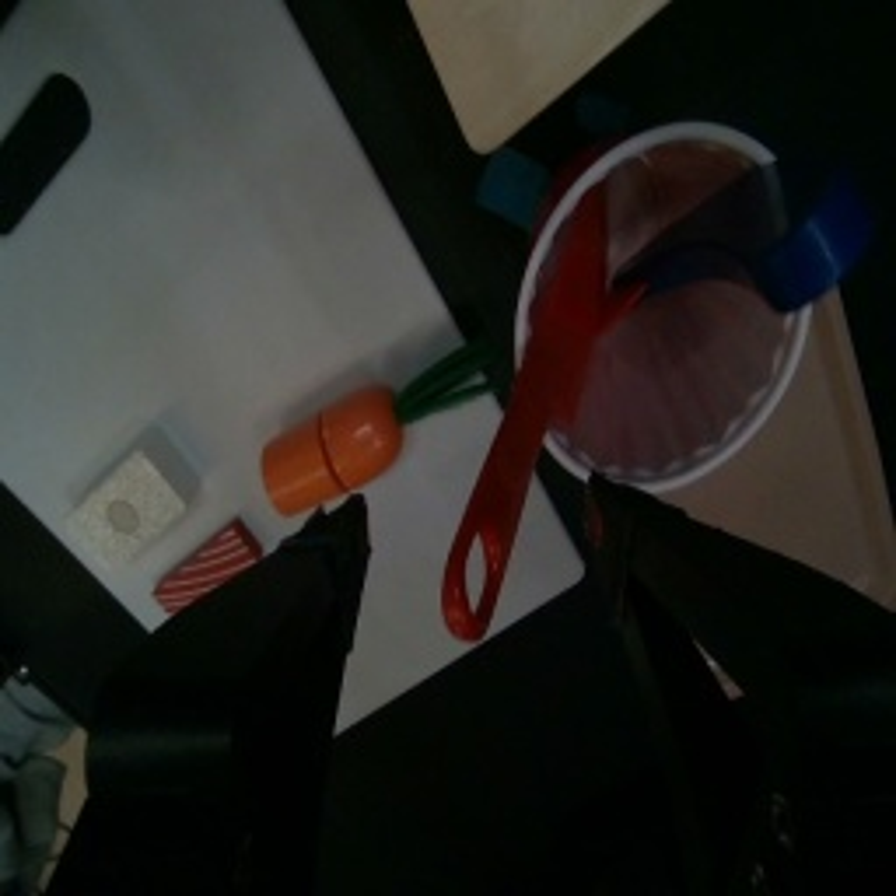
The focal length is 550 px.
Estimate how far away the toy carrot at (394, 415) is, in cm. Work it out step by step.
True size ≈ 13.3 cm
Endpoints: (267, 492), (489, 359)
Size in the image = √((489 − 267)² + (492 − 359)²) = 259 px
Distance from the camera = focal length × true size / size in the image = 550 × 13.3 / 259 = 28.2 cm
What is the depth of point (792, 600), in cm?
8.3
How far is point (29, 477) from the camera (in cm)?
33.8
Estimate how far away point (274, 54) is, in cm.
25.7
